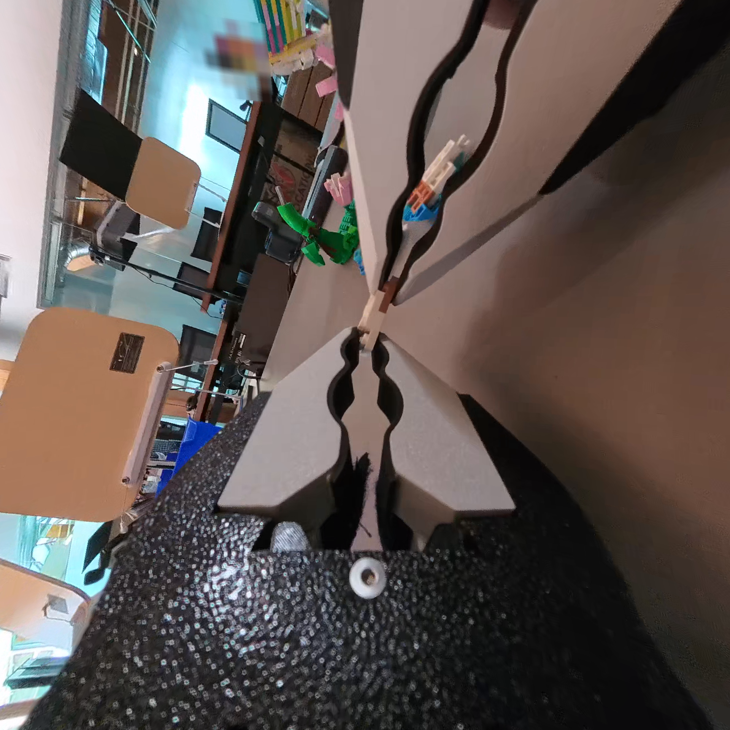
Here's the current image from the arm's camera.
1. the depth at the spot at column 199, row 460? In meters, please. Answer in JSON.
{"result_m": 0.07}
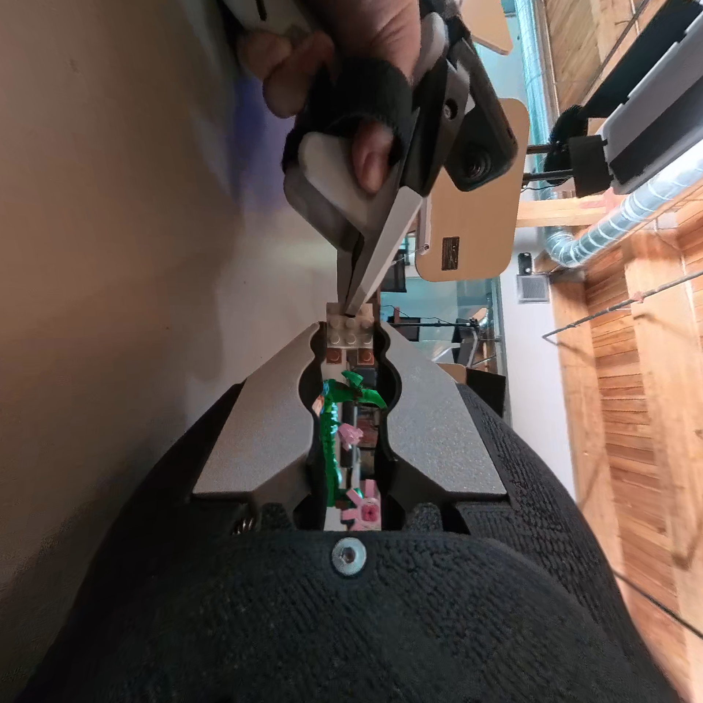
2. the depth at the spot at column 371, row 153? In meters, please. Answer in JSON.
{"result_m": 0.13}
